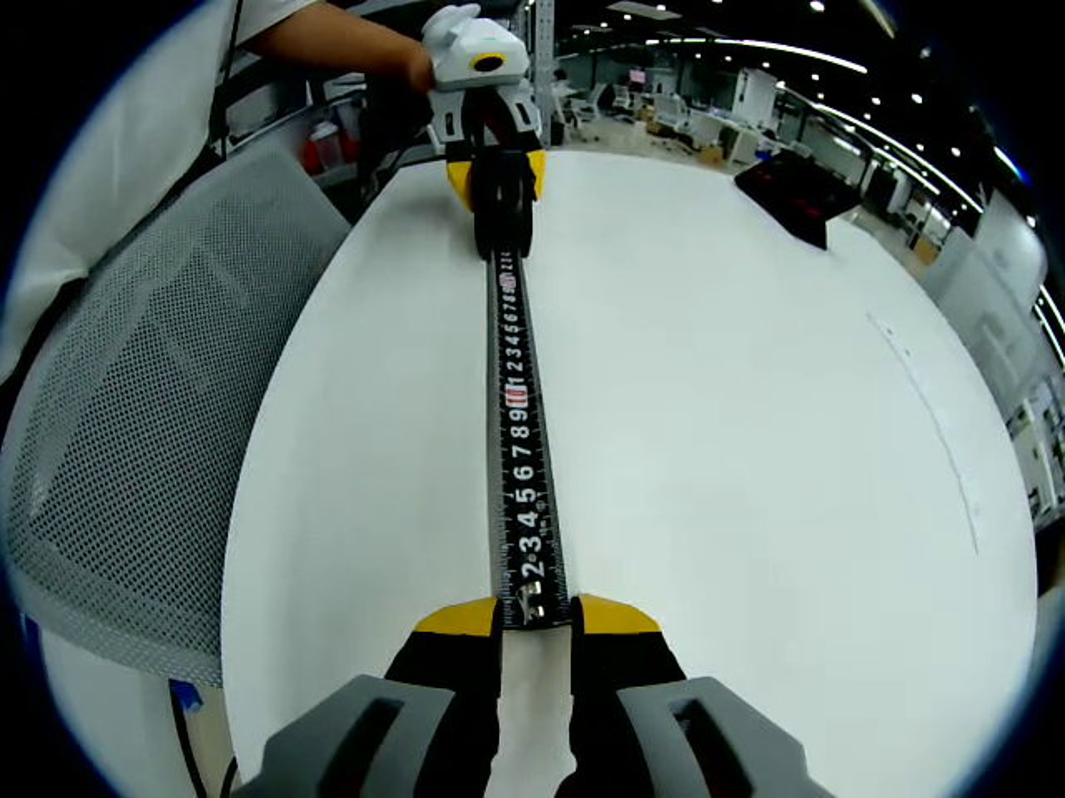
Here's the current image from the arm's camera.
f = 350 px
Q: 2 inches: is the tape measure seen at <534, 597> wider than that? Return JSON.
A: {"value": false}
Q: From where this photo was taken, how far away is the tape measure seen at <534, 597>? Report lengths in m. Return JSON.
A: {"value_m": 0.112}
